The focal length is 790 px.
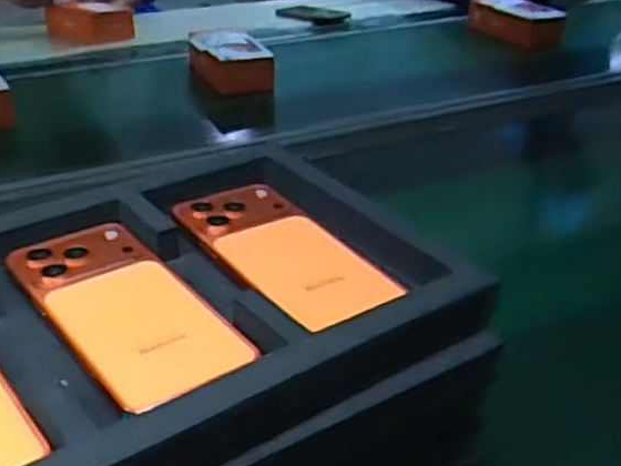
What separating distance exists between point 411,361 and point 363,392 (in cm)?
3.2

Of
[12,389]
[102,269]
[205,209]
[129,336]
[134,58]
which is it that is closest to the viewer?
[12,389]

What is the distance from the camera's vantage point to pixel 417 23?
1.708 m

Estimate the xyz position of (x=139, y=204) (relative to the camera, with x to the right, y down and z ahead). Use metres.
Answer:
(-0.108, -0.018, 0.497)

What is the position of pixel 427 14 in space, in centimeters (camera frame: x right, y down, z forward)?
(25.2, -47.0, 172.5)

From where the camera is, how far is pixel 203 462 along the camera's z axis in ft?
1.126

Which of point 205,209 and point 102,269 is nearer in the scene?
point 102,269

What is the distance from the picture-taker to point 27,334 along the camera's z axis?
0.414 meters

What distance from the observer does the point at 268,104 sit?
4.094 ft

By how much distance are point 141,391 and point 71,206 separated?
169mm

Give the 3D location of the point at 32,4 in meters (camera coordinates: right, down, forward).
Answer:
(-0.530, -0.434, 1.510)

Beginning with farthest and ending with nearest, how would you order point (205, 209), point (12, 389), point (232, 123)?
point (232, 123)
point (205, 209)
point (12, 389)

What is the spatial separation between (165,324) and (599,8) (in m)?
2.293

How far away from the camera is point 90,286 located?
44.1cm

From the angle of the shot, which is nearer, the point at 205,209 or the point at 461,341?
the point at 461,341

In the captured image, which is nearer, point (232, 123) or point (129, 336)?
point (129, 336)

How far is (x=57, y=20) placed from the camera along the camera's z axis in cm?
149.1

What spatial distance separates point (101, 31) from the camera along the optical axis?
54.94 inches

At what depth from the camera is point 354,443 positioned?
1.486ft

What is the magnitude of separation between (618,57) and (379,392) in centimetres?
214.9

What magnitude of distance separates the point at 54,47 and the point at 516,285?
1.097 meters

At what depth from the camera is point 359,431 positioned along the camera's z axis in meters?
0.453

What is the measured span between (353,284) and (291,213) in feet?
0.304
